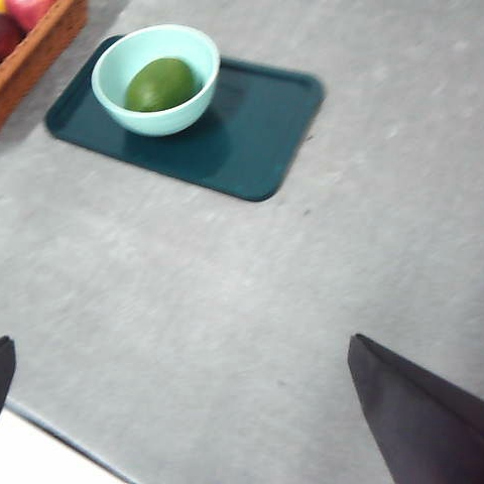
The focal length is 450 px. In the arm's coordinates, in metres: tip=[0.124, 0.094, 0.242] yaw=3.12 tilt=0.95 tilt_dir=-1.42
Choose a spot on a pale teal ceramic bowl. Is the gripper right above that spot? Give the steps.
Pale teal ceramic bowl: pixel (184, 42)
Going straight down, the gripper lands at: (253, 458)
Error right in the image ≈ -0.036 m
Error up in the image ≈ 0.368 m
Image right, in the arm's axes = (cos(yaw), sin(yaw)) = (cos(3.12), sin(3.12)) = (-1.000, 0.022)
Image up, in the arm's axes = (-sin(yaw), cos(yaw)) = (-0.022, -1.000)
Move = error right × image right + error up × image up = -0.036 × (-1.000, 0.022) + 0.368 × (-0.022, -1.000) = (0.028, -0.369) m
Target = tip + move = (0.124, 0.094) + (0.028, -0.369) = (0.152, -0.275) m
Length of the move = √(0.028² + (-0.369)²) = 0.370 m
Lined up (within 0.02 m)? 0.370 ≥ 0.02, so no
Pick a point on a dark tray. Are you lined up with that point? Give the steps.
Dark tray: pixel (237, 151)
Going straight down, the gripper lands at: (253, 458)
Error right in the image ≈ 0.005 m, ignoring height (the point only appears left of the landing spot because of the viewpoint)
Error up in the image ≈ 0.269 m
Image right, in the arm's axes = (cos(yaw), sin(yaw)) = (cos(3.12), sin(3.12)) = (-1.000, 0.022)
Image up, in the arm's axes = (-sin(yaw), cos(yaw)) = (-0.022, -1.000)
Move = error right × image right + error up × image up = 0.005 × (-1.000, 0.022) + 0.269 × (-0.022, -1.000) = (-0.011, -0.269) m
Target = tip + move = (0.124, 0.094) + (-0.011, -0.269) = (0.113, -0.175) m
Length of the move = √((-0.011)² + (-0.269)²) = 0.269 m
Lined up (within 0.02 m)? 0.269 ≥ 0.02, so no
